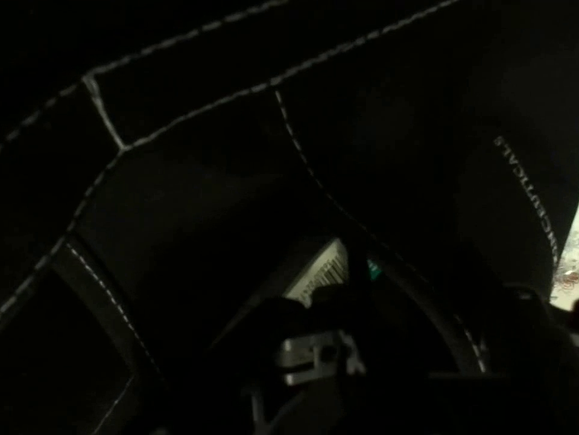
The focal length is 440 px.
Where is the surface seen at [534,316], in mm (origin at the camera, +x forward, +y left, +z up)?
(105, -61, -25)

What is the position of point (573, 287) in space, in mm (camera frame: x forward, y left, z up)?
(390, -264, -66)

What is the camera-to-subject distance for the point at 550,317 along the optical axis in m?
0.104

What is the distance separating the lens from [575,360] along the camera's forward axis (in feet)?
0.282

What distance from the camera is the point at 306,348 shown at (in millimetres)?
116

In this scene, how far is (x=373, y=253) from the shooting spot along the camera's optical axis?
143 millimetres

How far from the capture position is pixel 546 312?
112mm

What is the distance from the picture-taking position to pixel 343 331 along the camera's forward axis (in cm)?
11.3

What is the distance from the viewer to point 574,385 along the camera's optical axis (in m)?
0.078

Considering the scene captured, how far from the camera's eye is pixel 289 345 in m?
0.111

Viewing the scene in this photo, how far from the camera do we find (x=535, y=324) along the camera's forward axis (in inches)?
3.91

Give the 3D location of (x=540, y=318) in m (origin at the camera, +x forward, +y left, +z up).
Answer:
(0.104, -0.062, -0.025)
